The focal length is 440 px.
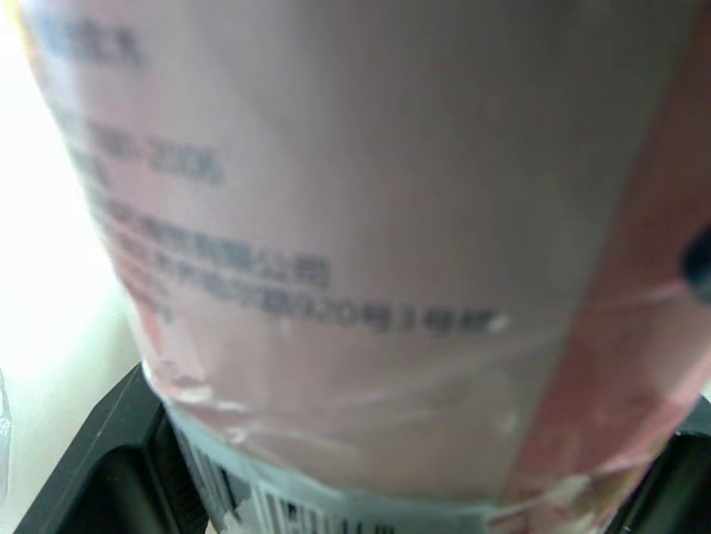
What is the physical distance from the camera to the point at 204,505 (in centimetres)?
6.8

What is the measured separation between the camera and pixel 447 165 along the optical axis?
46 mm

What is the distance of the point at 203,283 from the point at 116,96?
2.5cm

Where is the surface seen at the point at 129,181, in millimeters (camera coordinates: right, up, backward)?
(-28, 10, -54)

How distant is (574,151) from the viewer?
0.046 metres

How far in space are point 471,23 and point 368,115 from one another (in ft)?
0.043

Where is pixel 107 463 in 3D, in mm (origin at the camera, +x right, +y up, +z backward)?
(-34, -27, -59)

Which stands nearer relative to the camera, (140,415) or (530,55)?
(530,55)

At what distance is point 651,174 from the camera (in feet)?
0.150

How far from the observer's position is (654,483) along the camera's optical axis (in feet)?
0.199

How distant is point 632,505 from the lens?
2.49 inches

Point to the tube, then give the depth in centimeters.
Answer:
(367, 244), 5.0 centimeters

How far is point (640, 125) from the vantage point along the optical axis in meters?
0.044

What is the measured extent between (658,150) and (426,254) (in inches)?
1.02

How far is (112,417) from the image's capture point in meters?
0.063
